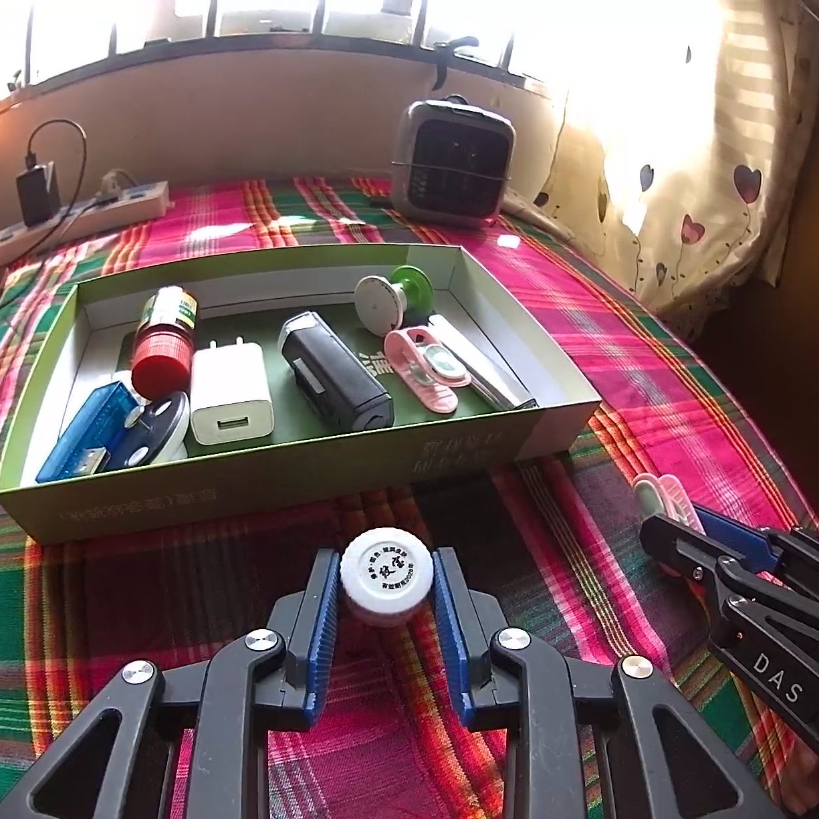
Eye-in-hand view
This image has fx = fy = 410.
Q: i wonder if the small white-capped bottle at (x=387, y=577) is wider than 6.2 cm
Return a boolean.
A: False
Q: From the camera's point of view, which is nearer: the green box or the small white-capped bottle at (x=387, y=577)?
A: For the green box versus the small white-capped bottle at (x=387, y=577), closer to the camera is the small white-capped bottle.
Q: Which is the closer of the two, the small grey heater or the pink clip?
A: Weighing the small grey heater against the pink clip for camera distance, the nearer is the pink clip.
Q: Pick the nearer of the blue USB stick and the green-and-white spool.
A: Of the blue USB stick and the green-and-white spool, the one in front from the camera's view is the blue USB stick.
